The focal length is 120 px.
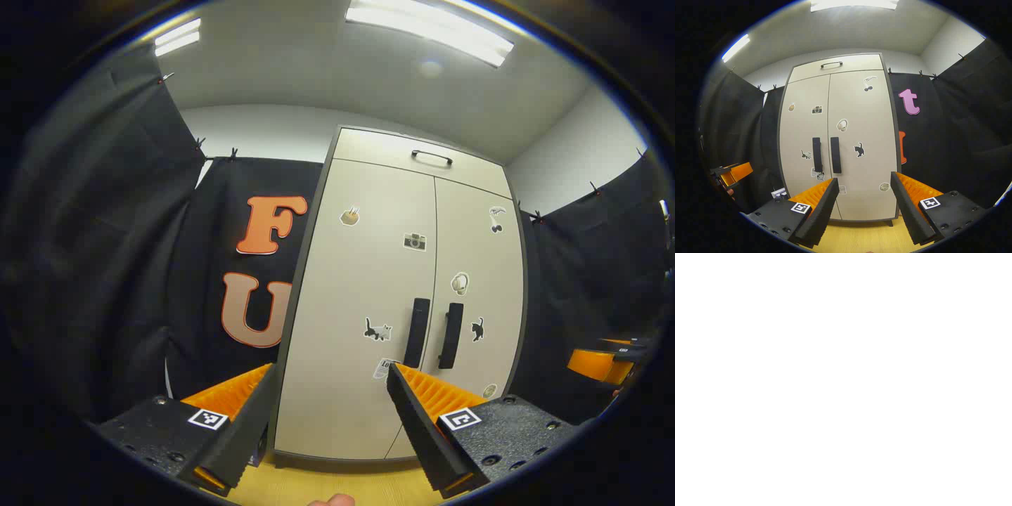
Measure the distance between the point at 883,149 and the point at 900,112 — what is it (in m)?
0.446

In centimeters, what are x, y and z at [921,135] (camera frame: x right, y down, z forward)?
(52.5, 6.7, 62.3)

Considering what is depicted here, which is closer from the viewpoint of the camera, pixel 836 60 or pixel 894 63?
pixel 836 60

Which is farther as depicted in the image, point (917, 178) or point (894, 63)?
point (894, 63)

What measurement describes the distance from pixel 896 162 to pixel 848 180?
20.0 cm

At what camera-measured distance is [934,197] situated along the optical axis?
0.171ft

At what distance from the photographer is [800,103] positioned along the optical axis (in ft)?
1.576

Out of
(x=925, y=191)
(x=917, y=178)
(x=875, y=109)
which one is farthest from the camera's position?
(x=917, y=178)

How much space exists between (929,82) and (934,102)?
0.687ft

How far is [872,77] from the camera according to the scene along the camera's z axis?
45.1 centimetres

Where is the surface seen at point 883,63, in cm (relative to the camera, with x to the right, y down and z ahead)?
(18.0, -35.6, 44.8)

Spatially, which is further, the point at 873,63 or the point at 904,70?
the point at 904,70

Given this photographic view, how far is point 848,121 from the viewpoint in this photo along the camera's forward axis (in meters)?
0.431

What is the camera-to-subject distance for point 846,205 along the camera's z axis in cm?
36.5

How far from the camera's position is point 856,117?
1.403 ft

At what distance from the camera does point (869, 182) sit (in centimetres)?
36.7

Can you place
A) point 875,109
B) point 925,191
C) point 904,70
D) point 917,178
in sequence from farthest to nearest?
point 904,70 > point 917,178 > point 875,109 > point 925,191

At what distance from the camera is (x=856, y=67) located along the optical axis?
1.548 ft

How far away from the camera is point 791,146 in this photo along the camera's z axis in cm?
44.8

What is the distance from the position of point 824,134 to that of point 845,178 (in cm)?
20.8

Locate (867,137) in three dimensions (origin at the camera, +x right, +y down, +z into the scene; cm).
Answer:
(8.8, 4.6, 40.4)

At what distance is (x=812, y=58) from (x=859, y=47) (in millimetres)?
897

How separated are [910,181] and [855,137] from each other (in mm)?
316
